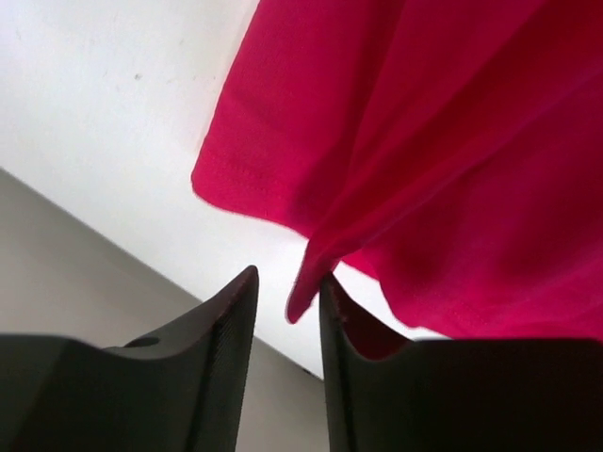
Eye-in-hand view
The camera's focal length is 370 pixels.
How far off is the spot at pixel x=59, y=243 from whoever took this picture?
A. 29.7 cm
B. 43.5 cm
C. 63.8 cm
A
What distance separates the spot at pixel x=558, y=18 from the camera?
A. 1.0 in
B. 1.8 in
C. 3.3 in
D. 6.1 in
C
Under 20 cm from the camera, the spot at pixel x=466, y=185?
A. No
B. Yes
B
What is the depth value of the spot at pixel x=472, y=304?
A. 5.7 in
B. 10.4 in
A
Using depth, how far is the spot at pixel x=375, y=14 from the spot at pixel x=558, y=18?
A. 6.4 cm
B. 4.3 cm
B
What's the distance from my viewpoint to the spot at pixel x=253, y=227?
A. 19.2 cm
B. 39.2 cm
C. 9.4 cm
A
